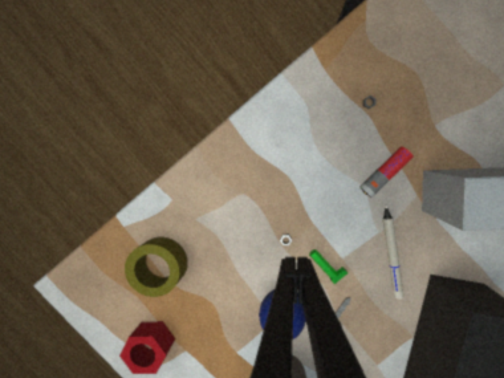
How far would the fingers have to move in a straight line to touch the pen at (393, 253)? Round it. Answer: about 11 centimeters
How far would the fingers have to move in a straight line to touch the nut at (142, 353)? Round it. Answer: about 20 centimeters
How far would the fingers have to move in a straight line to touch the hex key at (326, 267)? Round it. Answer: about 8 centimeters
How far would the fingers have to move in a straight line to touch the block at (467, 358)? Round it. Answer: about 15 centimeters
